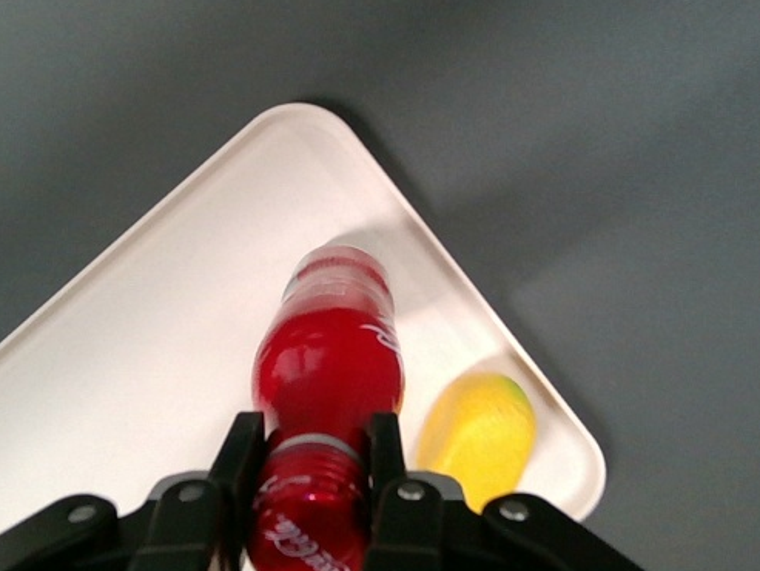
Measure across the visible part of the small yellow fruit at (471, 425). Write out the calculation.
True size ≈ 5.1 cm
Endpoints: (436, 400), (526, 465)
Apparent size = √((526 − 436)² + (465 − 400)²) = 111 px
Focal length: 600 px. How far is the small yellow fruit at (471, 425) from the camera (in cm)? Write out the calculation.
Distance from the camera = focal length × true size / apparent size = 600 × 5.1 / 111 = 27.6 cm
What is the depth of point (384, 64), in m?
0.286
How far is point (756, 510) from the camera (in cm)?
30.2
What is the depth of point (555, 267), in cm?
29.3
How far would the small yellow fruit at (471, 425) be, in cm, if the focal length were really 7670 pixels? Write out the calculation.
Distance from the camera = focal length × true size / apparent size = 7670 × 5.1 / 111 = 352.4 cm
